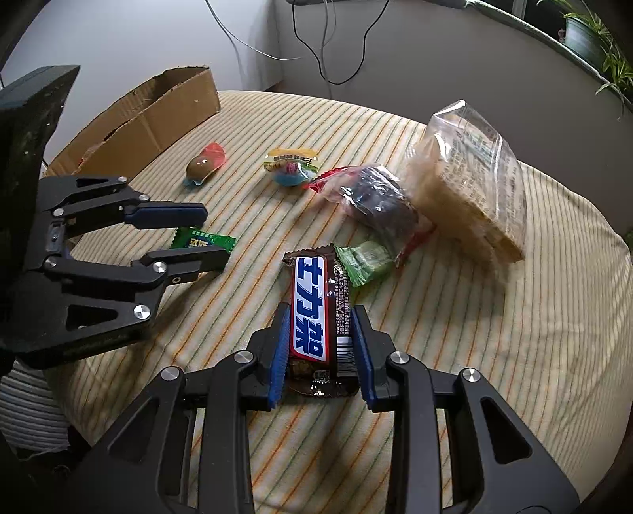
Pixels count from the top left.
Question: Compute the depth of point column 401, row 320 in camera coordinates. Measure in cm. Round it. Digits only.
Answer: 12

Question: Does point column 199, row 137 sit beyond the 10 cm mark from the camera?
Answer: yep

Question: How far from the camera would you say point column 274, row 132 is in cm? Round it. Digits only.
Answer: 22

Question: How much is the distance from point column 401, row 320 to point column 274, row 132 in cm? Round it. Digits only.
Answer: 20

Question: Work out how far point column 283, row 405 is from the camera's viewpoint. Measure in cm. Round it. Digits only.
Answer: 10

Question: What distance separates point column 292, row 311 from the camera in cm? Round it. Digits only.
Answer: 11

Question: Estimate the camera's range to point column 194, row 442. Measure in cm. Round it. Digits only.
Answer: 9

Question: For this image, determine the depth of point column 143, row 386. Measure in cm. Round it. Digits only.
Answer: 10

